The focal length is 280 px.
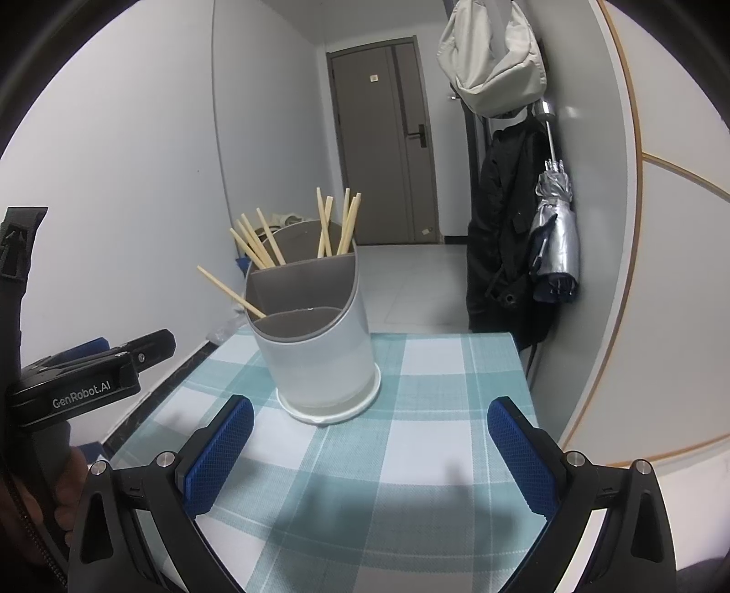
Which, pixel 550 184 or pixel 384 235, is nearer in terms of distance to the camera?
pixel 550 184

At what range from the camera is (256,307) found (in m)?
0.248

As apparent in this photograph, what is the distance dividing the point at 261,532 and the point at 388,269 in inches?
73.52

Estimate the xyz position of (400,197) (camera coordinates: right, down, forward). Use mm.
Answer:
(251, -1071, 2363)

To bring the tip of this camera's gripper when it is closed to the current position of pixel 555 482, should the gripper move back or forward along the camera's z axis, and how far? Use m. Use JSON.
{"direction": "back", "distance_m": 0.075}

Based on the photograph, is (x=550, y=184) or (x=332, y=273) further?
(x=550, y=184)

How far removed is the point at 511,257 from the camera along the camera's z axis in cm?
42.3

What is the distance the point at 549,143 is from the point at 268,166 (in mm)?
1627

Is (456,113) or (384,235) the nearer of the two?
(456,113)

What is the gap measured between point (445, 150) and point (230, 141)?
1.699 m

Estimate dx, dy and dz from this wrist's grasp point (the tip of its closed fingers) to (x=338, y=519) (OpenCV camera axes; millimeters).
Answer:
(-26, 113, 38)

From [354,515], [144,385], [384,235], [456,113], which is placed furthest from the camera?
[384,235]

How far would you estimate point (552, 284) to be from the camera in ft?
1.146

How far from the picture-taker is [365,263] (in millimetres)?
2117

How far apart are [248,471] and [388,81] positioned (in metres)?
2.731

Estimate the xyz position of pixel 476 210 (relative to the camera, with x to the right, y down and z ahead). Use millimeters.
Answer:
(176, -180, 430)

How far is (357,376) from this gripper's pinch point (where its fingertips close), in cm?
12.7

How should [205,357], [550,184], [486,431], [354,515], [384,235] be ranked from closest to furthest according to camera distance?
[354,515] < [486,431] < [550,184] < [205,357] < [384,235]

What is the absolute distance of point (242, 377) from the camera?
0.338 m

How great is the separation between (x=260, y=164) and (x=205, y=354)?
3.697 feet

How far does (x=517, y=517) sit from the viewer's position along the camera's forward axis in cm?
14.4

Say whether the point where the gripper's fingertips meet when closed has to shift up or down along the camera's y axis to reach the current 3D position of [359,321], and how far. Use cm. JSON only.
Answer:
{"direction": "up", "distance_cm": 3.2}

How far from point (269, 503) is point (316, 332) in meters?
0.148

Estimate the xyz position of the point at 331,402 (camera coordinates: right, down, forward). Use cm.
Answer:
(-3.8, 7.9, 24.8)

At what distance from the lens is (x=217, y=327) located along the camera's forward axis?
118.4 centimetres

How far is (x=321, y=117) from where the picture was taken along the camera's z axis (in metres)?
2.038

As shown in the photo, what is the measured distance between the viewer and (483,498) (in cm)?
16.7
